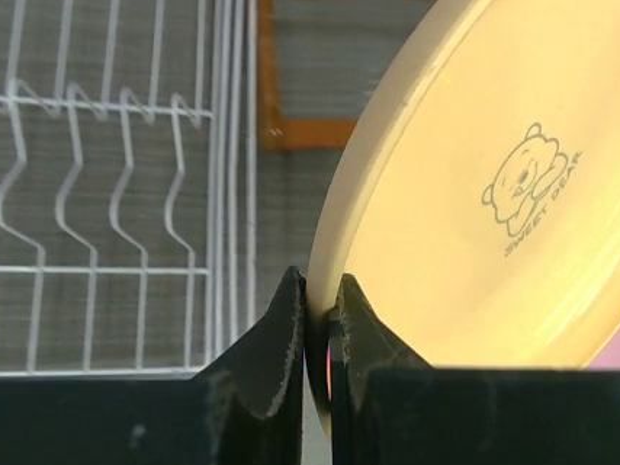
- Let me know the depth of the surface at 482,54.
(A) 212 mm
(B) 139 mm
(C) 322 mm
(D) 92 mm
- B
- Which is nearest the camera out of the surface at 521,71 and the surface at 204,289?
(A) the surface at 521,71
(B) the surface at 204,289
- A
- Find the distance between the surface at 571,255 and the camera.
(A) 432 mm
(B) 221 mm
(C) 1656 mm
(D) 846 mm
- B
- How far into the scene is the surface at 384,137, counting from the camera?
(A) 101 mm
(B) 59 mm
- A
